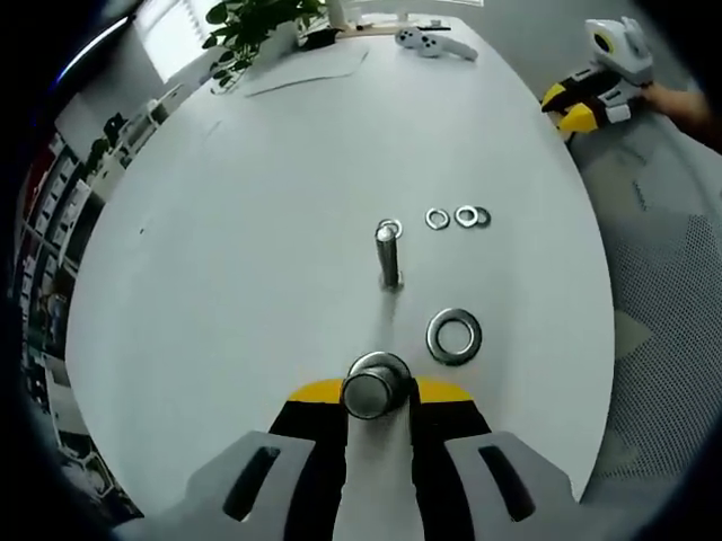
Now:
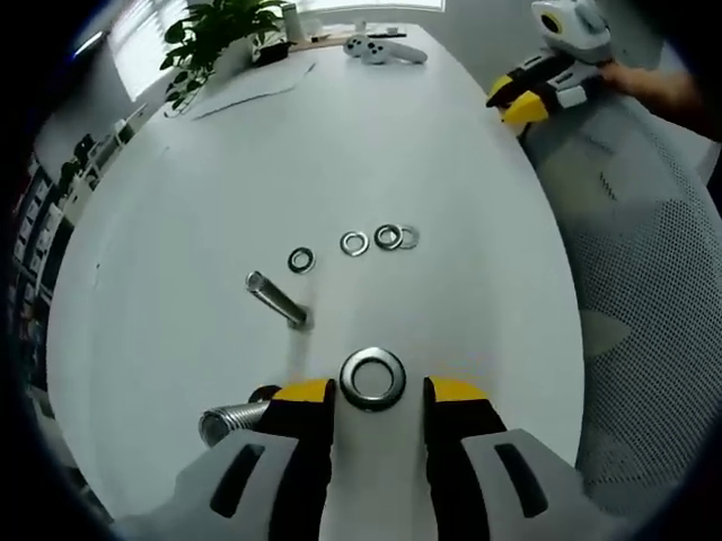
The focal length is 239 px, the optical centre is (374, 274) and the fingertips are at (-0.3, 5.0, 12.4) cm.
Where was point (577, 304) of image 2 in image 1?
[612, 304]
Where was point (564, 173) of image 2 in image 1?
[604, 179]
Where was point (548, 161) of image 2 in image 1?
[591, 167]
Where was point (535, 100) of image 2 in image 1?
[587, 113]
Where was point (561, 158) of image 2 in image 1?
[602, 165]
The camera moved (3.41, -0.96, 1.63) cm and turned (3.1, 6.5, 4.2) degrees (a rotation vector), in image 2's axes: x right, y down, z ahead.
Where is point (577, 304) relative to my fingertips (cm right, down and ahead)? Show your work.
Match in image 1: (612, 304)
Lens distortion: too large to triangulate
Estimated depth ≈ 13.3 cm
Right of the camera ≈ 15.5 cm
Down from the camera ≈ 2.4 cm
From the fingertips = (right, down, depth) - fingertips = (15.5, 2.4, 13.3) - (-0.3, 5.0, 12.4) = (15.8, -2.6, 0.9) cm
Would the fingertips close on that exact spot? no
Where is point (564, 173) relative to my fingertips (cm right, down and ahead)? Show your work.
Match in image 1: (604, 179)
Lens distortion: too large to triangulate
Estimated depth ≈ 16.8 cm
Right of the camera ≈ 19.3 cm
Down from the camera ≈ -10.3 cm
From the fingertips = (right, down, depth) - fingertips = (19.3, -10.3, 16.8) - (-0.3, 5.0, 12.4) = (19.6, -15.3, 4.4) cm
Would the fingertips close on that exact spot? no
